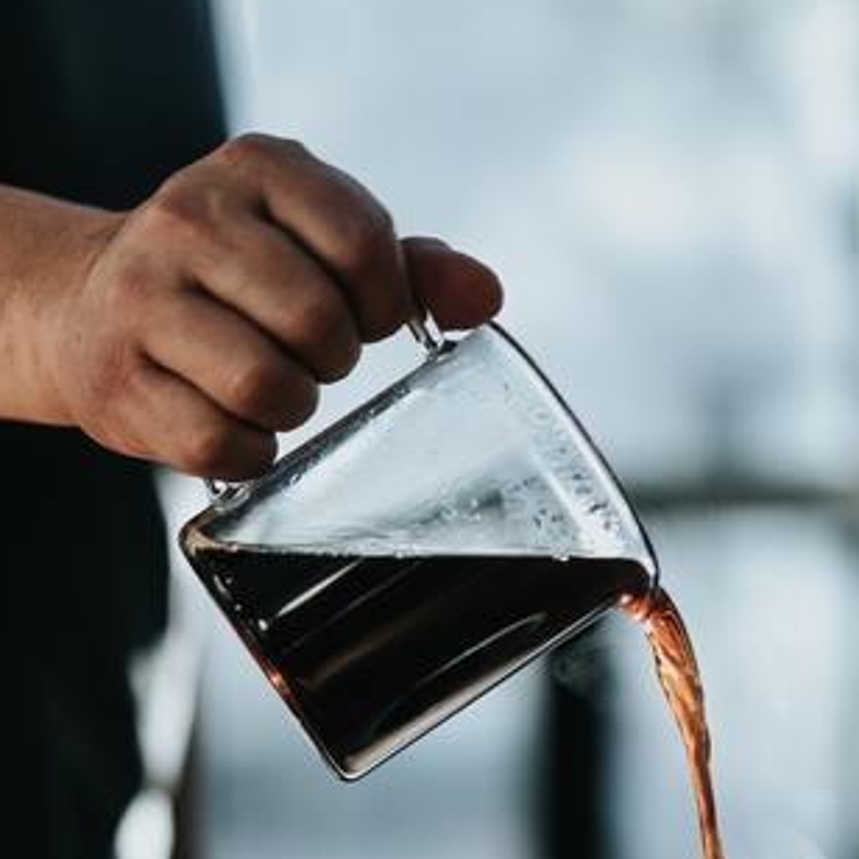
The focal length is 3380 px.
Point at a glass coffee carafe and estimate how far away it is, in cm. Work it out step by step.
Location: (422, 548)
Edges: (260, 659), (584, 436)
Apparent span = √((584 - 260)² + (659 - 436)²) = 393 px
Real span ≈ 10.3 cm
Distance from the camera = focal length × real span / apparent span = 3380 × 10.3 / 393 = 88.6 cm
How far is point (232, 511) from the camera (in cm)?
89.3
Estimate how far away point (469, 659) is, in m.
0.894
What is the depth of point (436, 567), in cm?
87.5
